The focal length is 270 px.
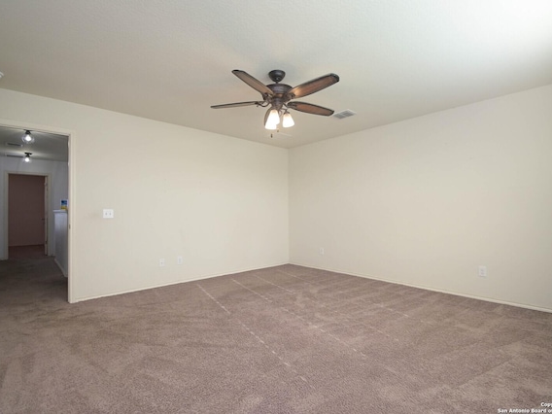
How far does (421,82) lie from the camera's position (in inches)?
115

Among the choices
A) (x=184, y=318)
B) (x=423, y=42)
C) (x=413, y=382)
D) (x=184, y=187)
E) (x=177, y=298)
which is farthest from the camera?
(x=184, y=187)

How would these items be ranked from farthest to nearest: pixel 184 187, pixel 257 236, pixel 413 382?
pixel 257 236 → pixel 184 187 → pixel 413 382

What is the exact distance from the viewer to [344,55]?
2.41 metres

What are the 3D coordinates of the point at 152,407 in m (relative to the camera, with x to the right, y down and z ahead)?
(-0.72, 1.17, 1.58)

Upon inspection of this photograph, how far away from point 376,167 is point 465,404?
3.45 meters

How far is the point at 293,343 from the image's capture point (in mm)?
2372

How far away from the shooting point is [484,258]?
137 inches

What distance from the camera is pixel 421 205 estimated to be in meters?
4.04

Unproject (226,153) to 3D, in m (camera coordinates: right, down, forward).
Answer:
(-0.89, -0.98, 4.96)

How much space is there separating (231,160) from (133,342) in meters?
3.38

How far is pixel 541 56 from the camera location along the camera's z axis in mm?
2488

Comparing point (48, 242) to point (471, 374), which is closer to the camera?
point (471, 374)

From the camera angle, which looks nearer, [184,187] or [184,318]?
[184,318]

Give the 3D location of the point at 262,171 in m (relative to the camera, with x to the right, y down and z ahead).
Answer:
(-0.27, -0.72, 5.54)

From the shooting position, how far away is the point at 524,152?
3230mm

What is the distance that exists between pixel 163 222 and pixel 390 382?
355cm

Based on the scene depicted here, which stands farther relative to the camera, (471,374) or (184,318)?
(184,318)

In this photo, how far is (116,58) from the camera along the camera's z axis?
2415mm

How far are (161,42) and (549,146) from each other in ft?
13.4

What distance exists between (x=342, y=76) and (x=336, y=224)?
2.88 meters

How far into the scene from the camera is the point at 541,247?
312 cm

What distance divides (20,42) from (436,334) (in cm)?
433
